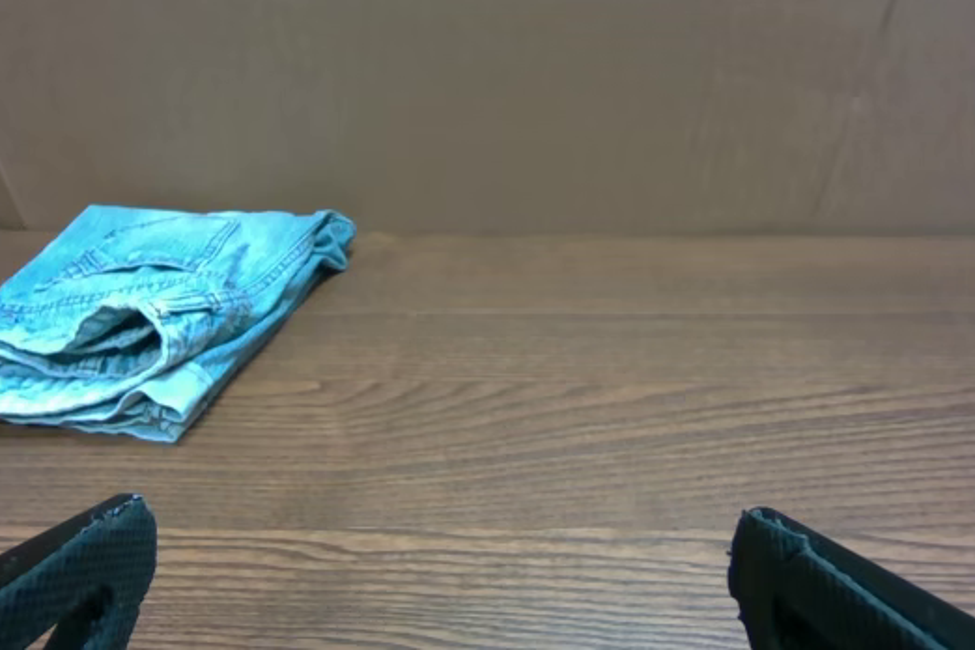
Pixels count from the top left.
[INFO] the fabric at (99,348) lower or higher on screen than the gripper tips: higher
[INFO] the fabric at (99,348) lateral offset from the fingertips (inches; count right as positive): -8.2
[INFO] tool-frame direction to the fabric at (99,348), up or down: down
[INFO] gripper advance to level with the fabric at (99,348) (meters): 0.245
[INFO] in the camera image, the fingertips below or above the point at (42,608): above
